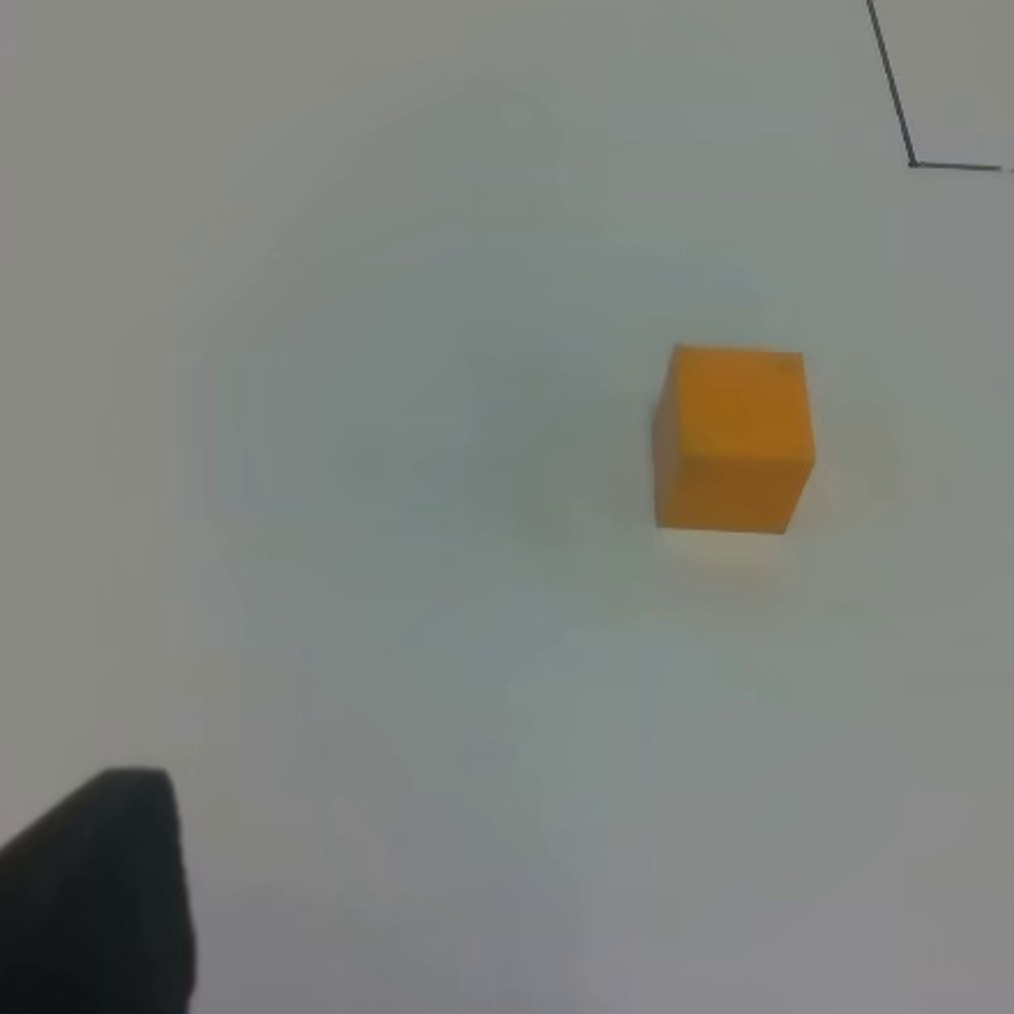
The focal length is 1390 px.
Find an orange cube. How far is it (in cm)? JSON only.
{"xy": [733, 418], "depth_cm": 39.5}
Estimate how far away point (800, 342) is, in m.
0.470
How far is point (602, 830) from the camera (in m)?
0.359
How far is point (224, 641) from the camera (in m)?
0.376
